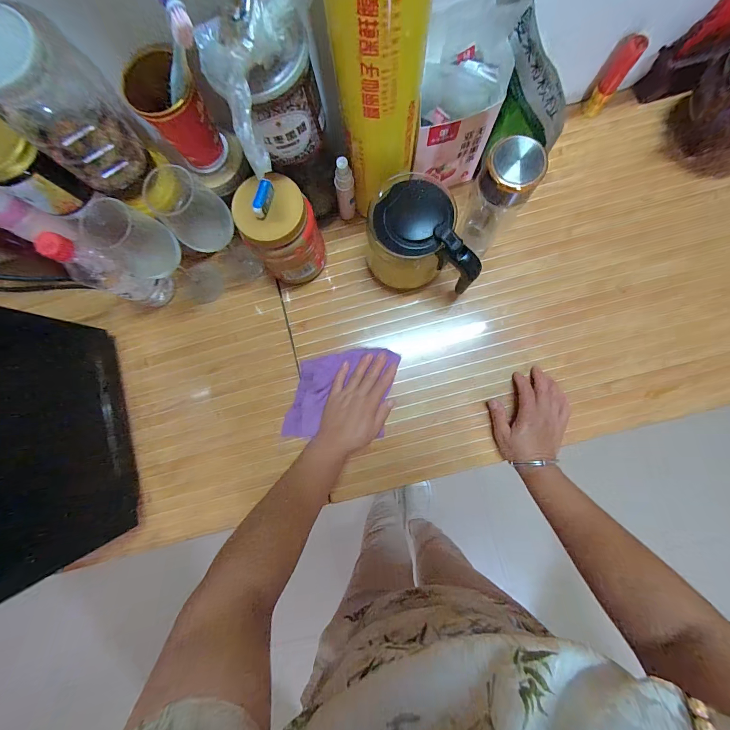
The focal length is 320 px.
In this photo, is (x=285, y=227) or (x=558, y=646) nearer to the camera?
(x=558, y=646)

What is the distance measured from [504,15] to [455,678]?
2.065 ft

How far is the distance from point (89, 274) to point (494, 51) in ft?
1.908

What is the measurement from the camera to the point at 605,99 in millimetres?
514

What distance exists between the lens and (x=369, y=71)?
0.294 metres

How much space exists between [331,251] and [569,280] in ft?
1.315

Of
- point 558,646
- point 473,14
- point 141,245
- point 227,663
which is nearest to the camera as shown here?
point 558,646

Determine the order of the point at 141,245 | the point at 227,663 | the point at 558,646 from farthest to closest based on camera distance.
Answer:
1. the point at 141,245
2. the point at 227,663
3. the point at 558,646

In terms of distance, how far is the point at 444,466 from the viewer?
0.516 meters

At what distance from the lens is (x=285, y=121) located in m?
0.337

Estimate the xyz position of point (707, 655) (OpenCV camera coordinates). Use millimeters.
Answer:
(272, 231, 255)

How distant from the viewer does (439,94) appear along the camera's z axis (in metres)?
0.392

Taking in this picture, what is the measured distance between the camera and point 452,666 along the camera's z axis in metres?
0.207

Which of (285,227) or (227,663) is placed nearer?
(227,663)

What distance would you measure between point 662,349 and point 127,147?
78.1 cm

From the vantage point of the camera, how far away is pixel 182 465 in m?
0.539

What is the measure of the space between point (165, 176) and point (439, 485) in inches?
45.51

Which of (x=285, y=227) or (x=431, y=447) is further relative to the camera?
(x=431, y=447)

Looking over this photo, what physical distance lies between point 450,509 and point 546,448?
785 mm

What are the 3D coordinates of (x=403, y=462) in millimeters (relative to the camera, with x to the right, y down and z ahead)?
(63, 159, 520)

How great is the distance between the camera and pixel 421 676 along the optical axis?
201 millimetres

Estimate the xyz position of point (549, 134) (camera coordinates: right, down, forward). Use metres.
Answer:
(0.218, -0.272, 0.377)

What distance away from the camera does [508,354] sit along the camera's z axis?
0.527 m
